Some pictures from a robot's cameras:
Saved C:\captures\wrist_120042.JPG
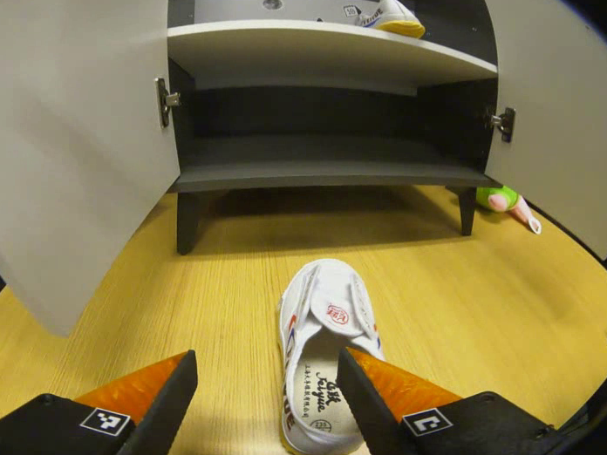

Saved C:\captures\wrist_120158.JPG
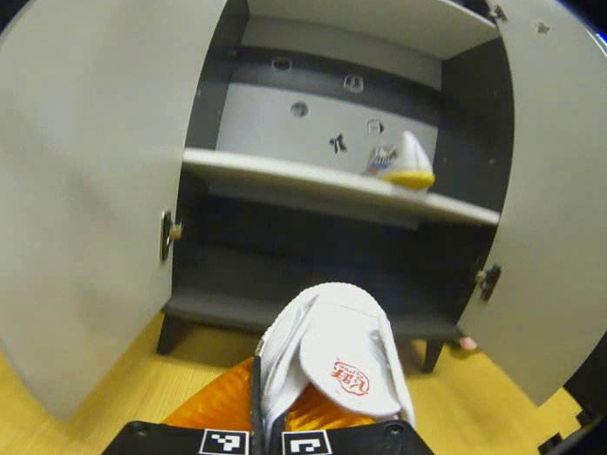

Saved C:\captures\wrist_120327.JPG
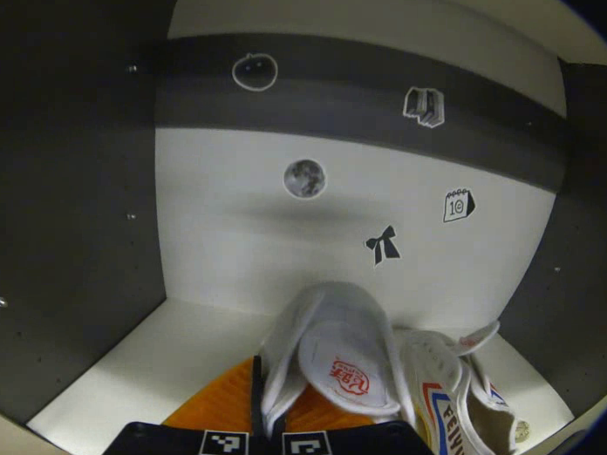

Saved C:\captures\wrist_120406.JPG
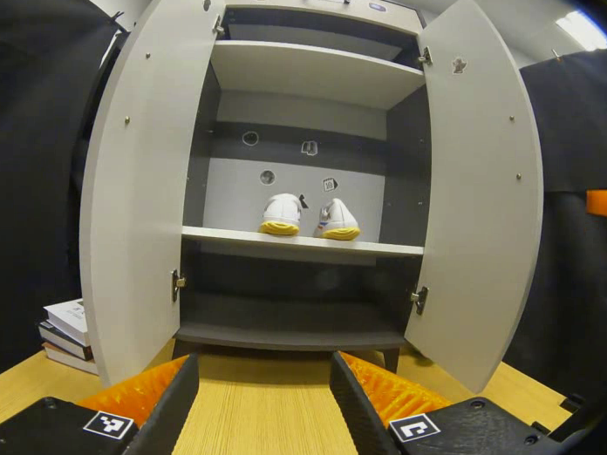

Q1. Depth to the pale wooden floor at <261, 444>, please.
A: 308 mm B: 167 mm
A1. A: 308 mm

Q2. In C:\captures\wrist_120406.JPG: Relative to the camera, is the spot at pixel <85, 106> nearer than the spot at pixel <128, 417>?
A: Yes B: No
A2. B: No

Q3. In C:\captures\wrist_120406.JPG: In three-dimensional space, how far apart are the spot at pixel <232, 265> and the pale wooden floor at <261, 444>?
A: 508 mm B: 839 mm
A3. A: 508 mm

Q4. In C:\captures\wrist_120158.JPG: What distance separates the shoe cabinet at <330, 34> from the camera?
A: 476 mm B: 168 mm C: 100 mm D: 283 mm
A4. A: 476 mm

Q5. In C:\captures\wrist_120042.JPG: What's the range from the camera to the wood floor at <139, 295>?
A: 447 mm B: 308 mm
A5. B: 308 mm

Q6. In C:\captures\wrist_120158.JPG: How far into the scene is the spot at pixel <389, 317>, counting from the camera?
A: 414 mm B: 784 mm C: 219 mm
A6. A: 414 mm

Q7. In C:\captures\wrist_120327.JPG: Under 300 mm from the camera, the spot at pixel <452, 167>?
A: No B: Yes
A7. B: Yes

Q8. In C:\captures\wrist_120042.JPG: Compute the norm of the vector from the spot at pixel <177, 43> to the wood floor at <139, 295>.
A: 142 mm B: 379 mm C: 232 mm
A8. B: 379 mm

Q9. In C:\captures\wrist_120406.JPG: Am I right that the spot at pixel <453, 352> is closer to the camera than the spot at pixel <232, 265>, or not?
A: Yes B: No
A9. A: Yes

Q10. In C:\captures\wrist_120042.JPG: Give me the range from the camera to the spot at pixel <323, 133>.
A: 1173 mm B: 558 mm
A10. B: 558 mm

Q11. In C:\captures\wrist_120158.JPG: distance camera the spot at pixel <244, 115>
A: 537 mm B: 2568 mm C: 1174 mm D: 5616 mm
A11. A: 537 mm

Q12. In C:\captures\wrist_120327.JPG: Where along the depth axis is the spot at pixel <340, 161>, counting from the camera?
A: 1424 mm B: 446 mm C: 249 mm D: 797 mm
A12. C: 249 mm

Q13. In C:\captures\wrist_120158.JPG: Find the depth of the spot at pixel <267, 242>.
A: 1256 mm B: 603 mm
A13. B: 603 mm

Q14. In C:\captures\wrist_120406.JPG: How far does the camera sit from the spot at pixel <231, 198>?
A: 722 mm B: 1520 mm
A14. A: 722 mm

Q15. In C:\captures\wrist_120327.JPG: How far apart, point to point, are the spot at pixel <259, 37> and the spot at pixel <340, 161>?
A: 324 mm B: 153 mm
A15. B: 153 mm

